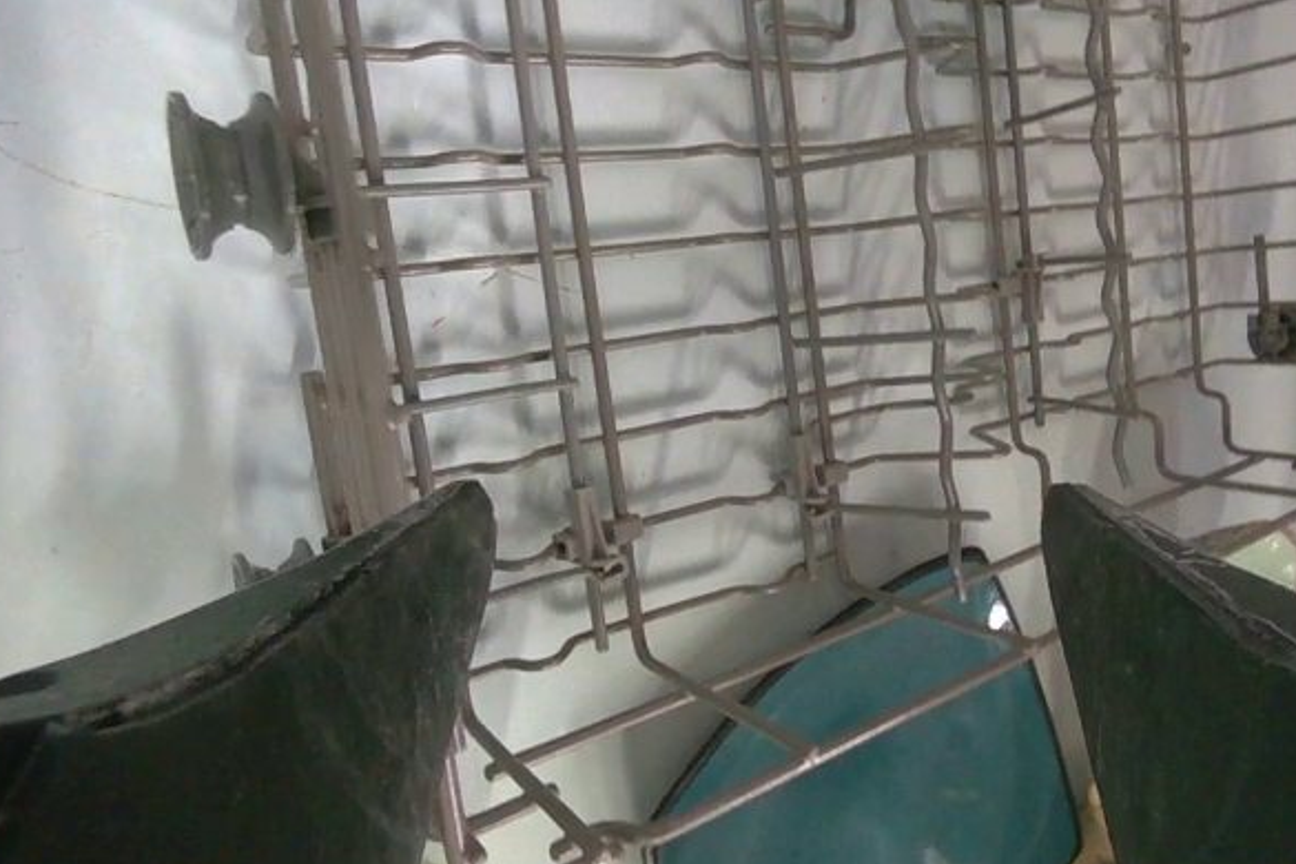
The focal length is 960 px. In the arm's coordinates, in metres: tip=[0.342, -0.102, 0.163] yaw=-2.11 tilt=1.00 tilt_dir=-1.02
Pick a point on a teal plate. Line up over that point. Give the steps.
Teal plate: pixel (922, 829)
Spot straight below the gripper: (451, 437)
Error right in the picture: about 0.182 m
Error up in the picture: about -0.168 m
Picture right, in the arm's axes = (cos(yaw), sin(yaw)) = (cos(-2.11), sin(-2.11)) = (-0.513, -0.858)
Picture up, in the arm's axes = (-sin(yaw), cos(yaw)) = (0.858, -0.513)
Move = error right * picture right + error up * picture up = 0.182 * (-0.513, -0.858) + (-0.168) * (0.858, -0.513) = (-0.238, -0.070) m
Goal = tip + move = (0.342, -0.102) + (-0.238, -0.070) = (0.104, -0.172) m
Length of the move = sqrt((-0.238)^2 + (-0.070)^2) = 0.248 m
Lined up before moving (within 0.02 m)? 0.248 >= 0.02, so no
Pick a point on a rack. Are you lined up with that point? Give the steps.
Rack: pixel (805, 253)
Spot straight below the gripper: (451, 437)
Error right in the picture: about 0.125 m
Error up in the picture: about 0.060 m
Picture right, in the arm's axes = (cos(yaw), sin(yaw)) = (cos(-2.11), sin(-2.11)) = (-0.513, -0.858)
Picture up, in the arm's axes = (-sin(yaw), cos(yaw)) = (0.858, -0.513)
Move = error right * picture right + error up * picture up = 0.125 * (-0.513, -0.858) + 0.060 * (0.858, -0.513) = (-0.013, -0.138) m
Goal = tip + move = (0.342, -0.102) + (-0.013, -0.138) = (0.329, -0.240) m
Length of the move = sqrt((-0.013)^2 + (-0.138)^2) = 0.139 m
Lined up (within 0.02 m)? 0.139 >= 0.02, so no
